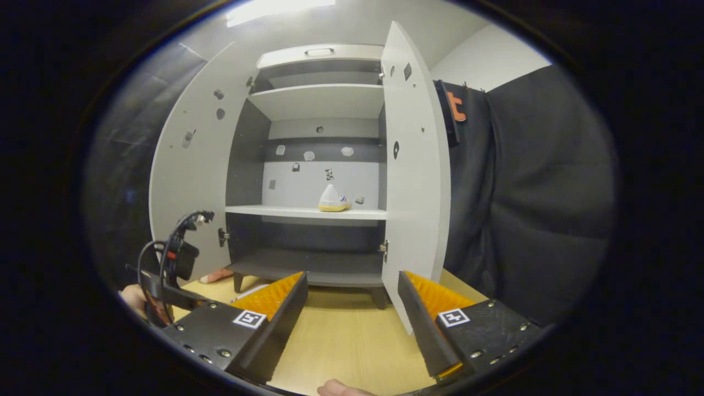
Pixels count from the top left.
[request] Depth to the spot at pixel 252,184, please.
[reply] Around 680 mm.
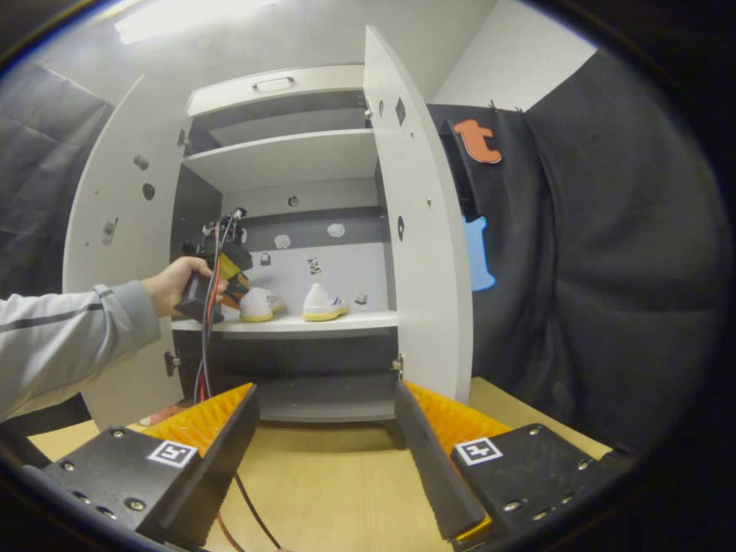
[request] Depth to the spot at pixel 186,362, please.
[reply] Around 540 mm.
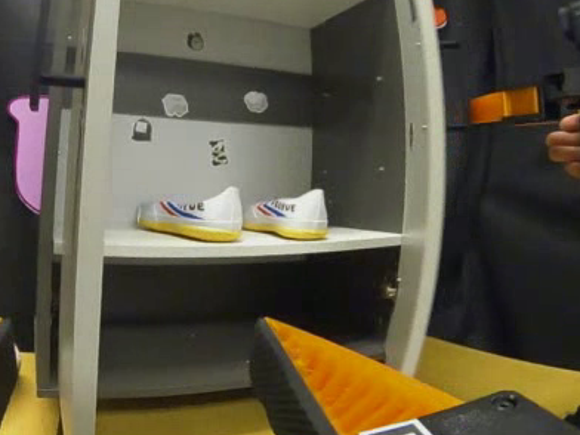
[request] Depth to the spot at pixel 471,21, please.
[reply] Around 1275 mm.
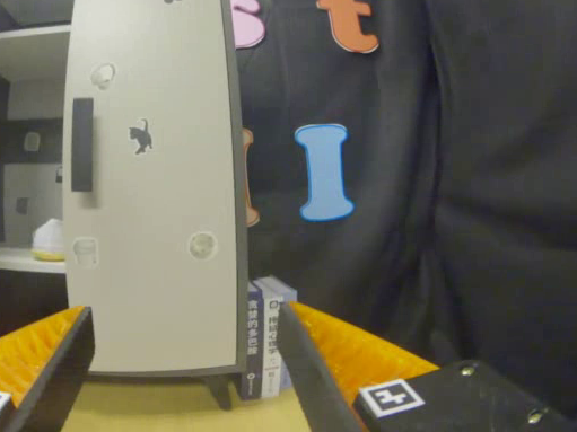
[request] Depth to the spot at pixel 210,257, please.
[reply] Around 527 mm.
